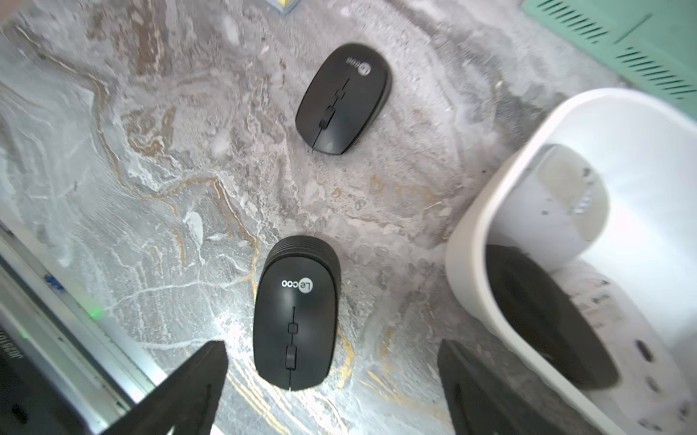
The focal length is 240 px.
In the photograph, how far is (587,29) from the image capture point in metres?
0.225

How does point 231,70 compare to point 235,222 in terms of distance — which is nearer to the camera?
point 235,222

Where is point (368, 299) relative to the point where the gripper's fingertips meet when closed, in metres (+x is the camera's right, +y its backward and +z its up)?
(0.026, -0.093, -0.011)

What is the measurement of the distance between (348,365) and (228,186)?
165mm

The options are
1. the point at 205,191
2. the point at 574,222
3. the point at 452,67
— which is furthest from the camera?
the point at 452,67

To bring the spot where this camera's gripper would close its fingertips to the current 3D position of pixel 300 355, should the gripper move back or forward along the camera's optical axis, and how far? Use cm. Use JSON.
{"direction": "forward", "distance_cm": 6.5}

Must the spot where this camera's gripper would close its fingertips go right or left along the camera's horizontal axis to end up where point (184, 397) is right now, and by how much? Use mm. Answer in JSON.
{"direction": "left", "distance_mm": 44}

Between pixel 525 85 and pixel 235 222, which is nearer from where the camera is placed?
pixel 235 222

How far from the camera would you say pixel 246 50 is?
0.233 m

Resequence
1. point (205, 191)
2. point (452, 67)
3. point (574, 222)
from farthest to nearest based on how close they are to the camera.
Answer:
point (452, 67) > point (205, 191) > point (574, 222)

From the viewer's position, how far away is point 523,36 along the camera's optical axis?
23.4 cm

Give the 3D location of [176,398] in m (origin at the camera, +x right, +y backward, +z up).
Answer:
(-0.043, -0.067, -0.047)

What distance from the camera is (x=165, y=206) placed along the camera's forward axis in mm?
204

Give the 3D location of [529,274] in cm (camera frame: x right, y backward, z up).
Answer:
(10.8, -13.4, -3.1)

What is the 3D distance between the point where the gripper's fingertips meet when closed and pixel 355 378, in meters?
0.105

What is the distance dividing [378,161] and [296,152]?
0.071 meters

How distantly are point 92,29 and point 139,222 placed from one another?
196 mm

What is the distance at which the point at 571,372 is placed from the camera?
0.133 meters

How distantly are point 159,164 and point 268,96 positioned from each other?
0.110m

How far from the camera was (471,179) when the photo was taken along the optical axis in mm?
207

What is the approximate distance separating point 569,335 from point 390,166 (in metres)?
0.149

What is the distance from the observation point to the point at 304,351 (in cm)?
16.1

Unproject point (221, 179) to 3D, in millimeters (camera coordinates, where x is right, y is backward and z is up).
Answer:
(-97, -209, 28)

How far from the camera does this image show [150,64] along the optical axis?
231mm

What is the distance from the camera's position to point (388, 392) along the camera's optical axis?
0.579ft

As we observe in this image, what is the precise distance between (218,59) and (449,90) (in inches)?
8.57

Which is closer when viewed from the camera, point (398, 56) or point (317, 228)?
point (317, 228)
